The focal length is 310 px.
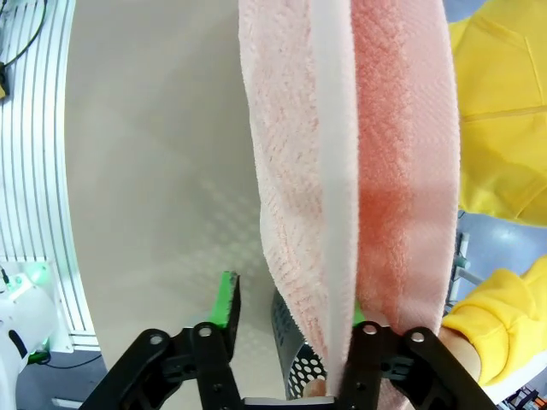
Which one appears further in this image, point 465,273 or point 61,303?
point 465,273

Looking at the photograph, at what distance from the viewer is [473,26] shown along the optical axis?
37.4 cm

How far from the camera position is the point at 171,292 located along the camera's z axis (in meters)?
0.485

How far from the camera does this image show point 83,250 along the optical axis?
43.7cm

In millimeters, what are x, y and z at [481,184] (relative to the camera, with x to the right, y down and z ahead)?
(331, -43, 417)

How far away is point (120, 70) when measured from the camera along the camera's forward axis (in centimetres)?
39.4

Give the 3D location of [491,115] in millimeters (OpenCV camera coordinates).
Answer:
(316, -140, 360)

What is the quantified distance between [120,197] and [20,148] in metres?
0.328

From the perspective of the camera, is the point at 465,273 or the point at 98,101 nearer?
the point at 98,101

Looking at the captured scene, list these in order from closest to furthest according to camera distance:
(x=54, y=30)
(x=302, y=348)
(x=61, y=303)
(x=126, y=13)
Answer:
(x=302, y=348) → (x=126, y=13) → (x=54, y=30) → (x=61, y=303)

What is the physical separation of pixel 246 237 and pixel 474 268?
6.425 feet

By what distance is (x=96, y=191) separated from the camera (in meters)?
0.425

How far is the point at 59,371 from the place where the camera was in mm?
1382

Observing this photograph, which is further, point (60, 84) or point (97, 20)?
point (60, 84)

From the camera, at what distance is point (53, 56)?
46.8 cm

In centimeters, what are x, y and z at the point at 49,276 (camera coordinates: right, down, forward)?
(-50.2, 14.5, 55.4)

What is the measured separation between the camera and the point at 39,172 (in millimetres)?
513

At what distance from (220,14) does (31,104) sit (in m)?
0.440

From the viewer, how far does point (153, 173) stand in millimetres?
440

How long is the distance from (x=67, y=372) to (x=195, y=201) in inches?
69.87

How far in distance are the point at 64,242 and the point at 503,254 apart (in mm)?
2550

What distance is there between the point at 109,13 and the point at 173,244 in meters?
0.392

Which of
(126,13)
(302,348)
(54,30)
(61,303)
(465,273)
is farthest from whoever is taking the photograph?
(465,273)
